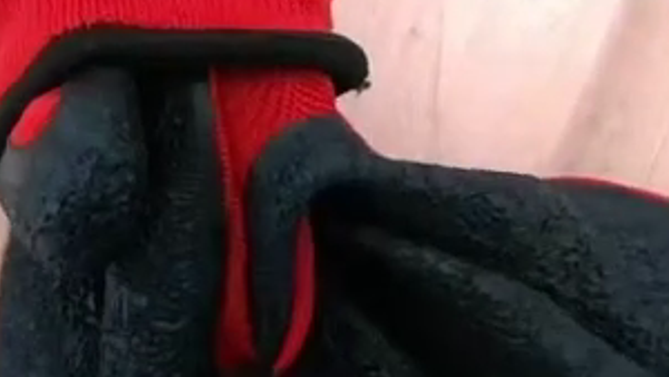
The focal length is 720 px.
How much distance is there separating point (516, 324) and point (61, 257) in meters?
0.066

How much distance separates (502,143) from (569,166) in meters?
0.013

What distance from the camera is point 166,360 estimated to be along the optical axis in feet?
0.317

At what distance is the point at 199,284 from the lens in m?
0.099

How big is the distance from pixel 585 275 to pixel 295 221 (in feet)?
0.146

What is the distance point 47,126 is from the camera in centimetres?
10.0

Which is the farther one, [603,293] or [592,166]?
[592,166]

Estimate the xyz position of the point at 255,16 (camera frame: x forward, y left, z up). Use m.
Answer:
(0.113, 0.012, 0.026)

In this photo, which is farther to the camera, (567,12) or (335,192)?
(567,12)

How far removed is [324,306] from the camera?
0.366 ft

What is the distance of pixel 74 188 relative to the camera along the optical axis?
9.3cm

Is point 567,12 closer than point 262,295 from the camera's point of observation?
No

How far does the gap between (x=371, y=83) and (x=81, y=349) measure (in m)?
0.074

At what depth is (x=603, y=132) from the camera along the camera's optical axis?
0.478 ft

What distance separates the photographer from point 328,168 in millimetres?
109

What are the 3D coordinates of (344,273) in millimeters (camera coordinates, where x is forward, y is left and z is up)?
(115, -1, -13)

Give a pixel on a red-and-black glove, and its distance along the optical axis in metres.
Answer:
[226, 271], 0.103 metres

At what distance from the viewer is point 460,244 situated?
0.115 metres
